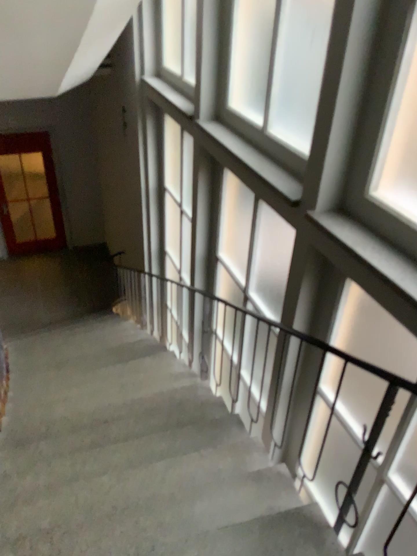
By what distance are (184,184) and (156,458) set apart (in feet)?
9.19

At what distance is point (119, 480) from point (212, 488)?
21.0 inches

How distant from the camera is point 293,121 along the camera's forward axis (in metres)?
2.53

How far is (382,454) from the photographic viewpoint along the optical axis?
2047 mm

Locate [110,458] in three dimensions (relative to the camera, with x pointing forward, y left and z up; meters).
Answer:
(2.74, 0.59, -1.12)

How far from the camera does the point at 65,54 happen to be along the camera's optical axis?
12.6 ft

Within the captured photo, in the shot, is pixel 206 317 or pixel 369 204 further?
pixel 206 317

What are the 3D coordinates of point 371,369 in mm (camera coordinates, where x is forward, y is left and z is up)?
(1735, -625, -371)

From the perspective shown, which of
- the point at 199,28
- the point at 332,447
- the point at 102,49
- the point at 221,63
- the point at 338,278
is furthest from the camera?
the point at 102,49

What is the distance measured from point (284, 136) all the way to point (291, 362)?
1324 millimetres

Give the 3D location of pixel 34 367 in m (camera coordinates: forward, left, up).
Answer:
(4.86, 1.85, -1.02)

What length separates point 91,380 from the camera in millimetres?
4227

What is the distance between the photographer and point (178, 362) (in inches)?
176

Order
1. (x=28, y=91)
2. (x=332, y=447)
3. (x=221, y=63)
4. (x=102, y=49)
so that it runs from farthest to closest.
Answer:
1. (x=28, y=91)
2. (x=102, y=49)
3. (x=221, y=63)
4. (x=332, y=447)

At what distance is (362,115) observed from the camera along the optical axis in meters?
2.02

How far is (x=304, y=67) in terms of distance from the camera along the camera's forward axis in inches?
89.6

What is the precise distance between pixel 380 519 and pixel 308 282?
1.17 meters

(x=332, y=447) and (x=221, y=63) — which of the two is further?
(x=221, y=63)

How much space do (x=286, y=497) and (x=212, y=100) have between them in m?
2.74

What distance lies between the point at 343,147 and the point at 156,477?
196cm

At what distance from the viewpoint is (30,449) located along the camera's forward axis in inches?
118

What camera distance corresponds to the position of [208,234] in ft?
13.4

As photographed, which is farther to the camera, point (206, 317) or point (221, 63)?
point (206, 317)
